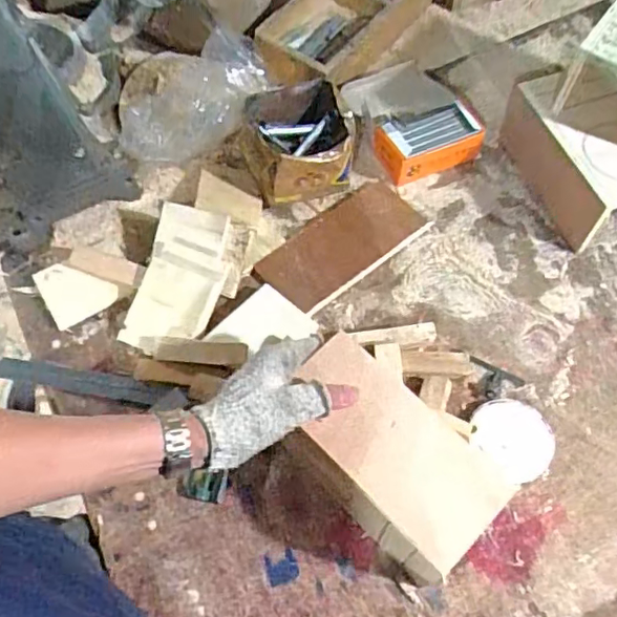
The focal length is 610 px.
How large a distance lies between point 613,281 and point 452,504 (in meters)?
0.353

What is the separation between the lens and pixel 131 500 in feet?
1.962

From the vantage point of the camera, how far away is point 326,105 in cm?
75.8

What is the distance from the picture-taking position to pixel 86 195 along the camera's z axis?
2.455ft

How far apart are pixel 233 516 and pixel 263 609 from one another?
0.087m

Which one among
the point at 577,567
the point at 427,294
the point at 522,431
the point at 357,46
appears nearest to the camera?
the point at 577,567

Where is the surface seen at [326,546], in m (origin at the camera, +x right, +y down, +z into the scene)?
(0.017, 0.223, 0.576)

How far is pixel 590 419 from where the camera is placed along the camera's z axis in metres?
0.622

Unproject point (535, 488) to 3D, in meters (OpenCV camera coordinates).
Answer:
(0.221, 0.175, 0.595)

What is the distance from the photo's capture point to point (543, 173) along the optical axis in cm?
74.7

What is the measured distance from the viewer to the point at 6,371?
26.44 inches

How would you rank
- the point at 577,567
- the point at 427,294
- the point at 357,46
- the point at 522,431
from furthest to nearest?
the point at 357,46, the point at 427,294, the point at 522,431, the point at 577,567

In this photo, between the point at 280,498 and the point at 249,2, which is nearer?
the point at 280,498

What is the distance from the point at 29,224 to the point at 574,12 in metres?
0.791

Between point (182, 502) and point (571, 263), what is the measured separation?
49.8 centimetres

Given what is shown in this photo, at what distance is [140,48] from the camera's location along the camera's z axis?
0.875 m

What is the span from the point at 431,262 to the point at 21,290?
1.574 feet

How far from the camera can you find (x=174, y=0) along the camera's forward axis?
0.755 m

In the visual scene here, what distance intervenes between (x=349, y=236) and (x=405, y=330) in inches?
5.42

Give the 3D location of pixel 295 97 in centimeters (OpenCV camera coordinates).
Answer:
(-1.6, -25.7, 74.6)

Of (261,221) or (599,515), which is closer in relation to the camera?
(599,515)

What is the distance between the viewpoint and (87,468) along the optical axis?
444mm
